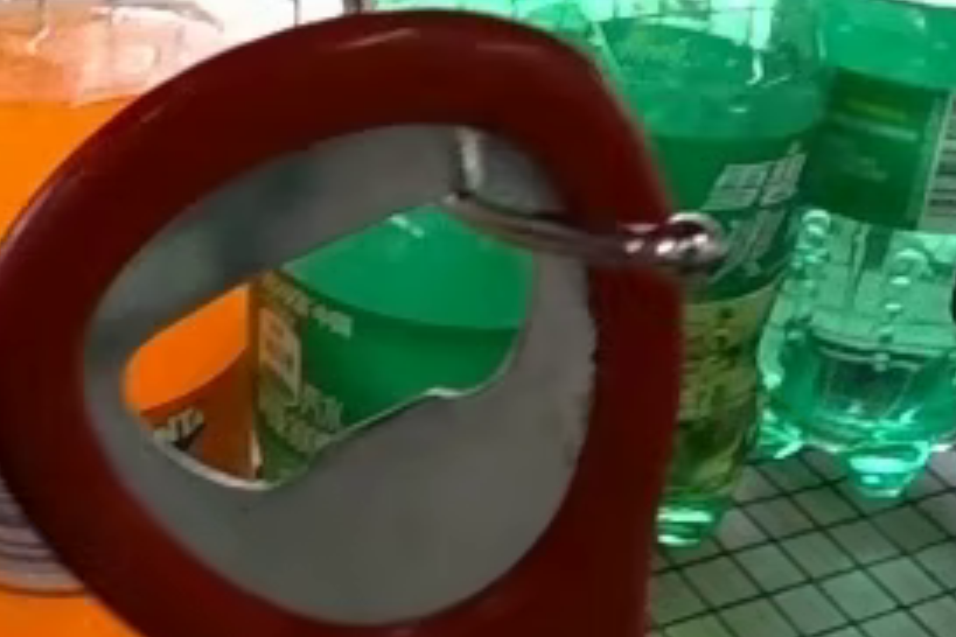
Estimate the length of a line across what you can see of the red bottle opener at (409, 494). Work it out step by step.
Physical size ≈ 4.3 cm
Edge pixels: (23, 506), (657, 487)
Size in pixels = √((657 − 23)² + (506 − 487)²) = 634 px
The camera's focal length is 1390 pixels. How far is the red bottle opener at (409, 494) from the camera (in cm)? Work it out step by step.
Distance = focal length × physical size ÷ size in pixels = 1390 × 4.3 ÷ 634 = 9.4 cm
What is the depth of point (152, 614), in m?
0.09
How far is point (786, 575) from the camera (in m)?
0.29
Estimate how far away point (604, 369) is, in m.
0.10
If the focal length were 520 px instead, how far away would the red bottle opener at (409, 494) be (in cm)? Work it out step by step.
Distance = focal length × physical size ÷ size in pixels = 520 × 4.3 ÷ 634 = 3.5 cm
